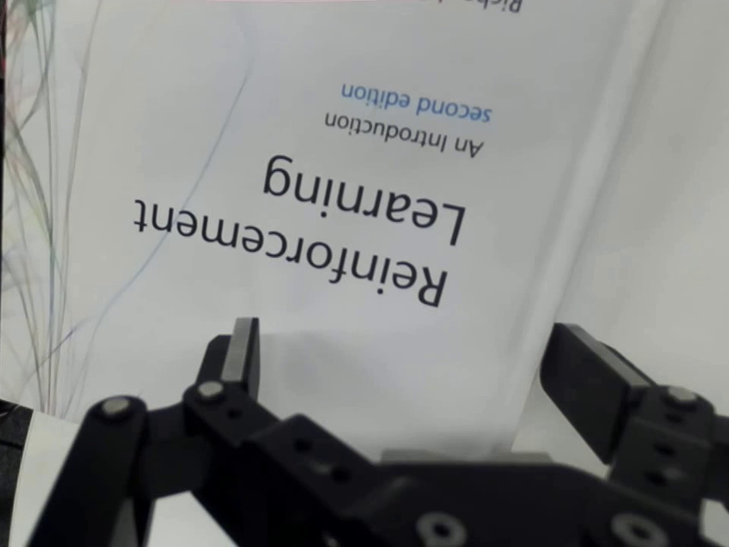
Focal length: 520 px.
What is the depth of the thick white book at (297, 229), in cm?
17.7
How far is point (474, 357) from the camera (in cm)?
16.3
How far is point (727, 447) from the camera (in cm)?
10.6
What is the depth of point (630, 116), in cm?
13.3
